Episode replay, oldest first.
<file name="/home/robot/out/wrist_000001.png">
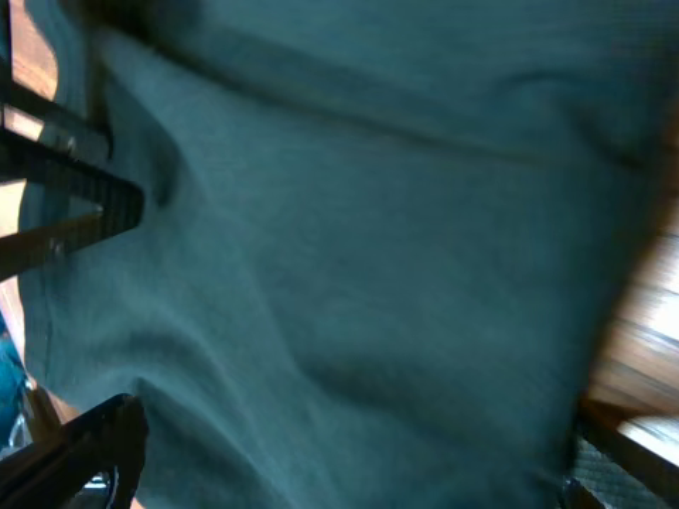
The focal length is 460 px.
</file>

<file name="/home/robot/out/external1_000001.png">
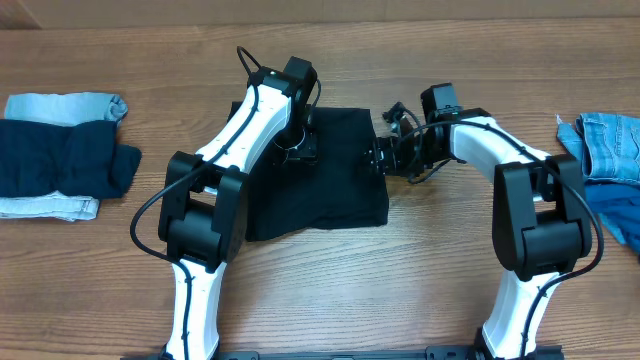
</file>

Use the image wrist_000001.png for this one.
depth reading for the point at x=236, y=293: 0.151 m
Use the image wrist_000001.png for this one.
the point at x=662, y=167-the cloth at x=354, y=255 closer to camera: the point at x=662, y=167
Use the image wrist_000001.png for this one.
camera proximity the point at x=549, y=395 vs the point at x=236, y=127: the point at x=549, y=395
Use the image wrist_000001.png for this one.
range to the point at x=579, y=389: 0.092 m
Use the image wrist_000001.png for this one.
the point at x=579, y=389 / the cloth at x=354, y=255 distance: 0.058 m
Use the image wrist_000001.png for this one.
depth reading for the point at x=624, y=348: 0.085 m
